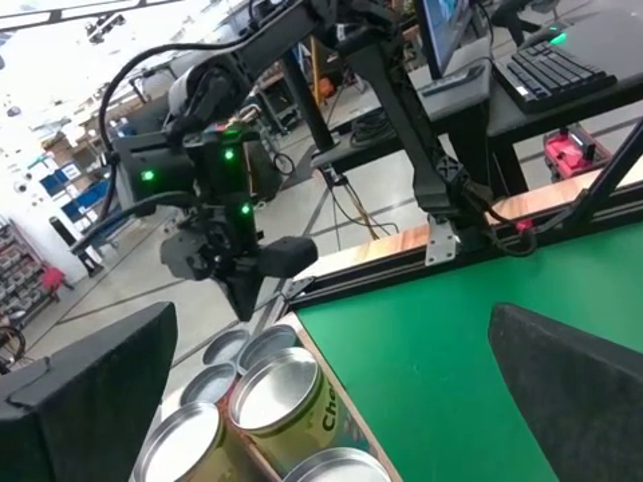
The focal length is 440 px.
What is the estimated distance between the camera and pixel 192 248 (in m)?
0.416

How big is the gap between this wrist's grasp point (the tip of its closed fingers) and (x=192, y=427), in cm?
23.3

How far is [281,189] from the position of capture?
15.982 feet

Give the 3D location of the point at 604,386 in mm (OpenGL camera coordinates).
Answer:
(47, -24, -75)

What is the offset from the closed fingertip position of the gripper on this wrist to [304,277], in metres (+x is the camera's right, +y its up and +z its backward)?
(-0.041, -0.060, -0.832)

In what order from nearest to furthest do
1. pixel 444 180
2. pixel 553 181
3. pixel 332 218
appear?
pixel 444 180
pixel 553 181
pixel 332 218

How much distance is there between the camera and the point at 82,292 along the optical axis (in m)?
5.225

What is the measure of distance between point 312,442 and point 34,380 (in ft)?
0.746

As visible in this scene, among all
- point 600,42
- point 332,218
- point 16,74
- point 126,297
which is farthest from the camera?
point 16,74

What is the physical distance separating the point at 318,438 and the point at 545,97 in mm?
883

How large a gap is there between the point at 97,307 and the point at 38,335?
863mm

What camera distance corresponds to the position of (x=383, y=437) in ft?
1.689

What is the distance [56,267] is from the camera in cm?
540.2

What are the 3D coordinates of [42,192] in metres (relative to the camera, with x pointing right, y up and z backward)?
(-3.478, 0.610, -5.174)

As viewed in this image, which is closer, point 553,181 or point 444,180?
point 444,180

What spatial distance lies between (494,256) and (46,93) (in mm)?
5847

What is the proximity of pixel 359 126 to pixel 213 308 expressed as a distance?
2362 millimetres

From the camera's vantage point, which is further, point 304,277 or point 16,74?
point 16,74

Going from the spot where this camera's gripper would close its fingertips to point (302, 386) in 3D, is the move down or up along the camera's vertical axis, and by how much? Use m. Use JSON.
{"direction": "down", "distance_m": 0.071}

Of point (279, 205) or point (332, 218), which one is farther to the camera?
point (279, 205)

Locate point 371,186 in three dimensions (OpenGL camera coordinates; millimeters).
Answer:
(402, 441, -3569)

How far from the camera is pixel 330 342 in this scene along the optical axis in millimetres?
718

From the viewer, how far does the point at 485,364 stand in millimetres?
533

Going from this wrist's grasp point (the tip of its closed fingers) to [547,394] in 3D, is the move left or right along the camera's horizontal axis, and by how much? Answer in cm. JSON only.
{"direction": "right", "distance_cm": 4.2}

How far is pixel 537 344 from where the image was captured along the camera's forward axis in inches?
3.58

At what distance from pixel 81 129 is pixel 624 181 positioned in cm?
587.5

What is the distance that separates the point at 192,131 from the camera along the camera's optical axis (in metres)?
0.418
